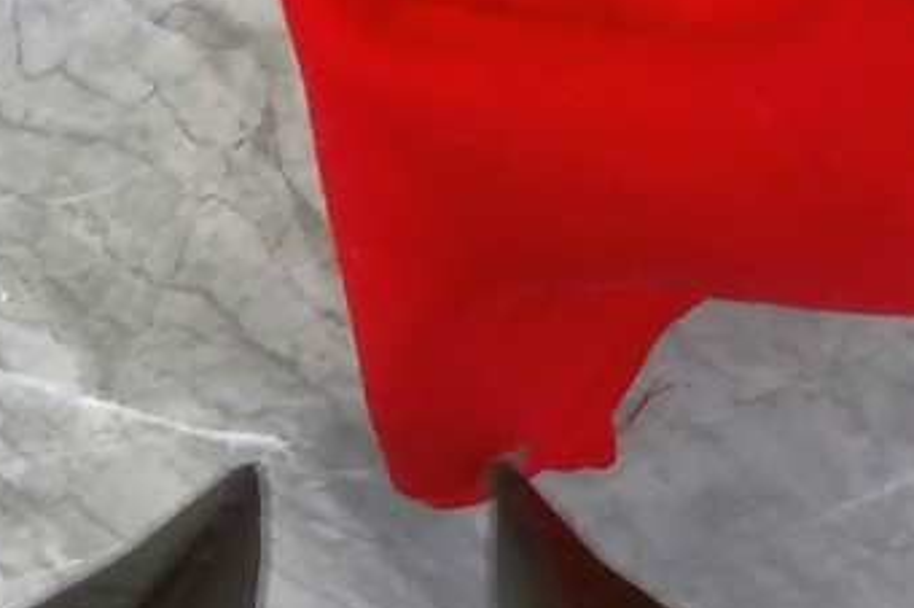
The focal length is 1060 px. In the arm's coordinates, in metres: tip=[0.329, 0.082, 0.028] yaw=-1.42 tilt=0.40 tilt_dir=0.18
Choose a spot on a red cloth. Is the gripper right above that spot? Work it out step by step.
Red cloth: pixel (810, 14)
Going straight down, the gripper lands at: (374, 471)
Gap right in the picture ≈ 0.045 m
Gap up in the picture ≈ 0.068 m
Picture right, in the arm's axes = (cos(yaw), sin(yaw)) = (cos(-1.42), sin(-1.42)) = (0.150, -0.989)
Picture up, in the arm's axes = (-sin(yaw), cos(yaw)) = (0.989, 0.150)
Move = gap right · picture right + gap up · picture up = 0.045 · (0.150, -0.989) + 0.068 · (0.989, 0.150) = (0.074, -0.034) m
Goal = tip + move = (0.329, 0.082) + (0.074, -0.034) = (0.403, 0.048) m
Distance to move = √(0.074² + (-0.034)²) = 0.081 m
Lined up (within 0.02 m)? 0.081 ≥ 0.02, so no
